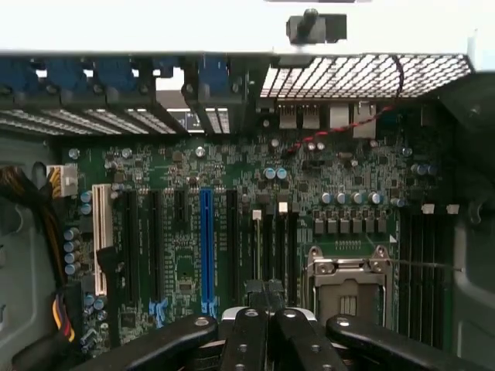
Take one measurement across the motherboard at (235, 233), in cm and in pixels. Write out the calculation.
Actual span ~ 27.3 cm
Edges: (64, 249), (400, 219)
Span in pixels = sqrt((400 - 64)**2 + (249 - 219)**2) = 337 px
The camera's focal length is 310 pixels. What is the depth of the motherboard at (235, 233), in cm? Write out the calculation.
Depth = focal length * actual span / span in pixels = 310 * 27.3 / 337 = 25.1 cm
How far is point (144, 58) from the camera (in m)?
0.13
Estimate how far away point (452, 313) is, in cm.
25.7
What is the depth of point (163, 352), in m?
0.08
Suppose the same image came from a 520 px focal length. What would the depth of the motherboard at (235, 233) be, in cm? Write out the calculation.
Depth = focal length * actual span / span in pixels = 520 * 27.3 / 337 = 42.1 cm
